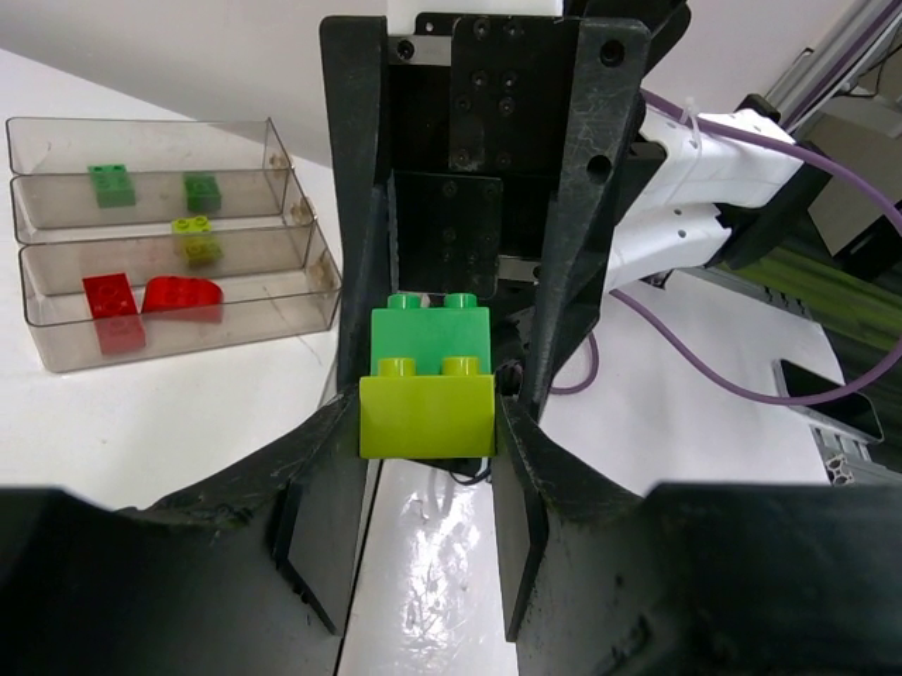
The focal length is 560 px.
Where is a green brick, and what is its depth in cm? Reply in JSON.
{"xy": [424, 334], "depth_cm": 14.5}
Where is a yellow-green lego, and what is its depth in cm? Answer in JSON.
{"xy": [415, 416], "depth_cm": 12.9}
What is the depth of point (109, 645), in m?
0.04
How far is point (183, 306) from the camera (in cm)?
45.9
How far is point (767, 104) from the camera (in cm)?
44.3
